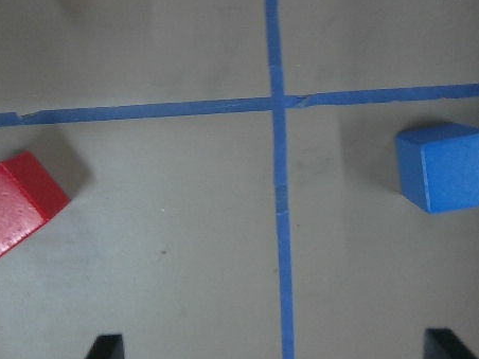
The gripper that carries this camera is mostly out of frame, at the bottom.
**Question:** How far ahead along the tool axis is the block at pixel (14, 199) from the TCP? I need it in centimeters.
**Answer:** 16.4

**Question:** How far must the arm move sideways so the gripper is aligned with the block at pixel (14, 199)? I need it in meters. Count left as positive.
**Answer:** +0.156

